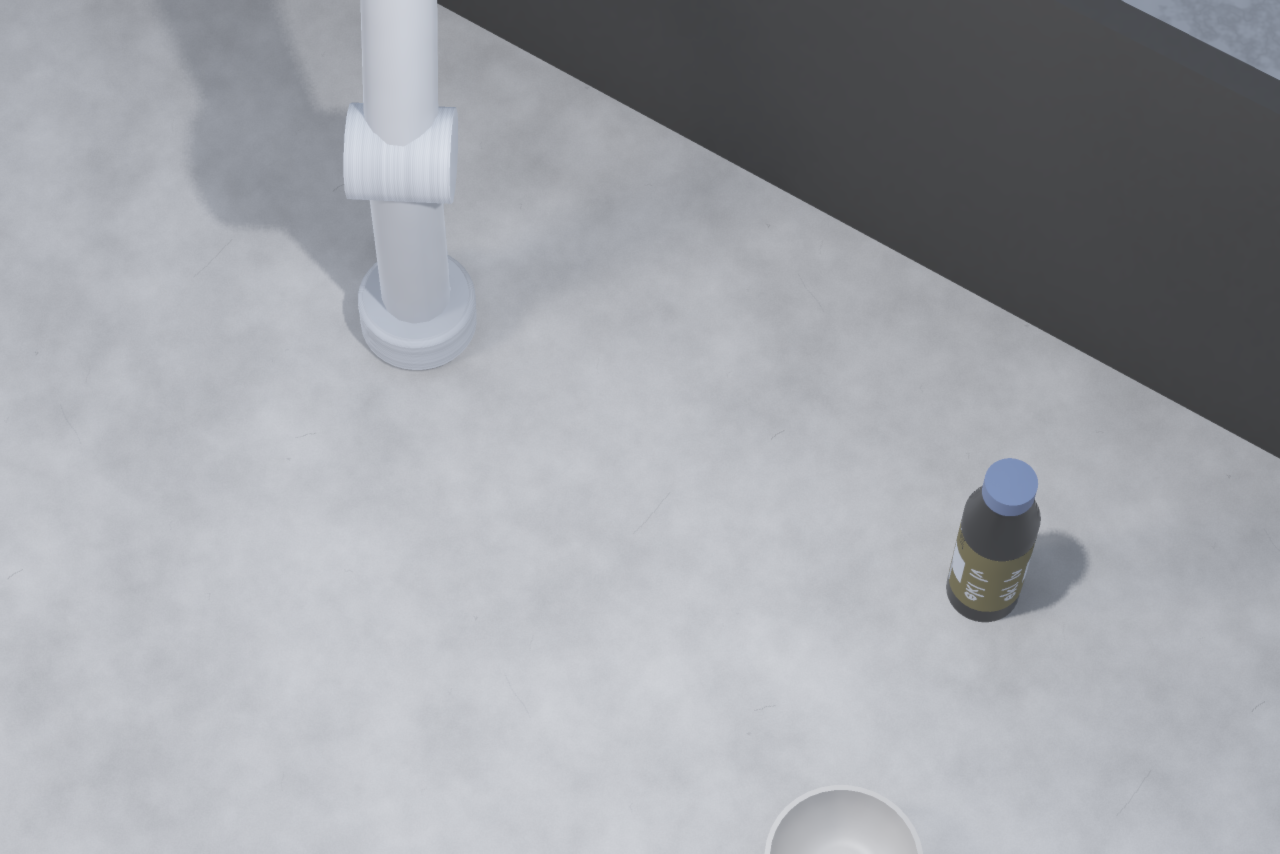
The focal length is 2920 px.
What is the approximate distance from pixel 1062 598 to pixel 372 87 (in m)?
0.512

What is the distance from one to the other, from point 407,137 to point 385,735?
34.8 cm

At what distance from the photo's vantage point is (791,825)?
166.0cm

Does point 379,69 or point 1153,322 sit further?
point 1153,322

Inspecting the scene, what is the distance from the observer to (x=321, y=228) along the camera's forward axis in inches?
73.68

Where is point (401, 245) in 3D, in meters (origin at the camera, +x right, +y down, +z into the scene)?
(-0.140, -0.107, 1.720)

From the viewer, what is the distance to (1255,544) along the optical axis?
5.809 feet

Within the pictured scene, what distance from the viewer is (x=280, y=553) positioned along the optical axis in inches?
69.26

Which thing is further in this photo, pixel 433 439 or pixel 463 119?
pixel 463 119

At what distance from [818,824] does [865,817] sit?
0.027 metres

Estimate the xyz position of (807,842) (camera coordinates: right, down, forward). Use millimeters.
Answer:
(96, 237, 1668)

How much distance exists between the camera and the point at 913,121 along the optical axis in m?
1.745

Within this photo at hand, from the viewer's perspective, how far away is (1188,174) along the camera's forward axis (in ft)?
5.349

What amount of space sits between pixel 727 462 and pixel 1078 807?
300mm

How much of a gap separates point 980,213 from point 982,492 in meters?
0.217

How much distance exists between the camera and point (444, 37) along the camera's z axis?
6.383 feet

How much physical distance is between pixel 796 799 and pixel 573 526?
229 mm

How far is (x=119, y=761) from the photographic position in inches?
66.65

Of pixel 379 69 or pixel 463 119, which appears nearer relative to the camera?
pixel 379 69

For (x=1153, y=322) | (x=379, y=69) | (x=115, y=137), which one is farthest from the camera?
(x=115, y=137)

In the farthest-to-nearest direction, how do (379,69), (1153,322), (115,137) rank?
(115,137) > (1153,322) > (379,69)

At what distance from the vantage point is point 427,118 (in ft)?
5.392

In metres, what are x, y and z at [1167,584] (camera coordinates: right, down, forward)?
(0.317, 0.095, 1.757)
